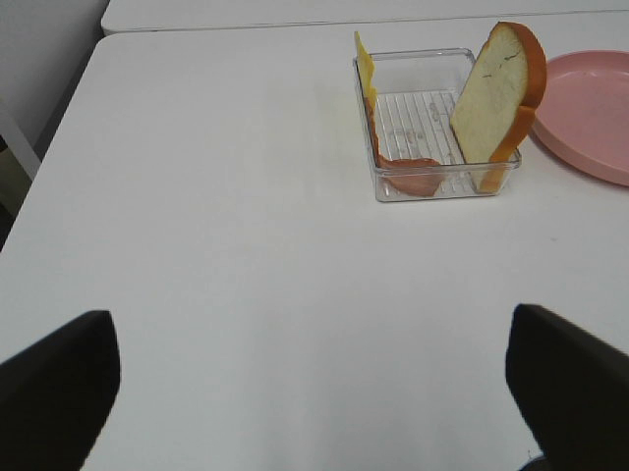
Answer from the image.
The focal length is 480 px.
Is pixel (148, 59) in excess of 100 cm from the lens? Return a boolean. False
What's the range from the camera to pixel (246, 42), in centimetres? 66.8 cm.
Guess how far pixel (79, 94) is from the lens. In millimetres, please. That's 600 mm.
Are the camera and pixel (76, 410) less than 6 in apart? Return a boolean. True
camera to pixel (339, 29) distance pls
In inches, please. Maybe 27.0 in.
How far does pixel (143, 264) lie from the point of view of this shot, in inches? The depth is 17.1 in.
